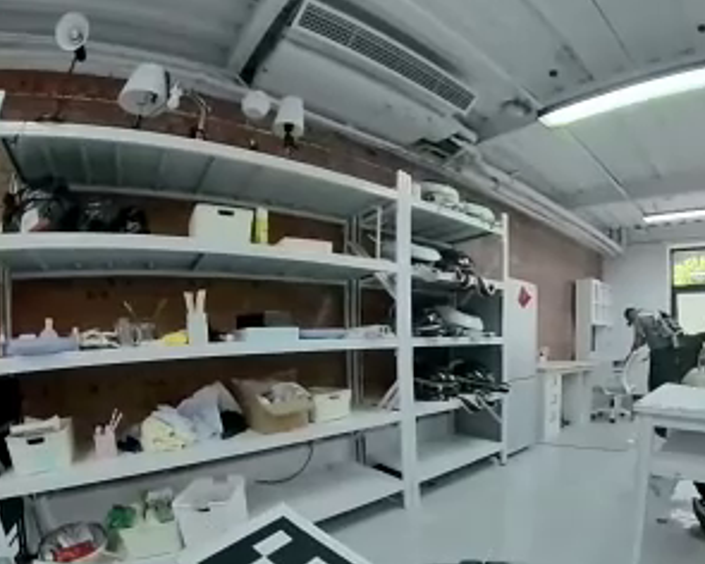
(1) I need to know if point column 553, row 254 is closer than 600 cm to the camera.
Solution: yes
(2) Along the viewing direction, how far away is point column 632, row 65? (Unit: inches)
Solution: 70.8 in
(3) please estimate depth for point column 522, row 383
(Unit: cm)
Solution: 249.6 cm
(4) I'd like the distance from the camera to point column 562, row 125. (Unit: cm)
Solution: 264.5 cm
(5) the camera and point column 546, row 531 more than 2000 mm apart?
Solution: no
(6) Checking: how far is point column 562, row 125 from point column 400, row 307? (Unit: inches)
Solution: 83.4 in
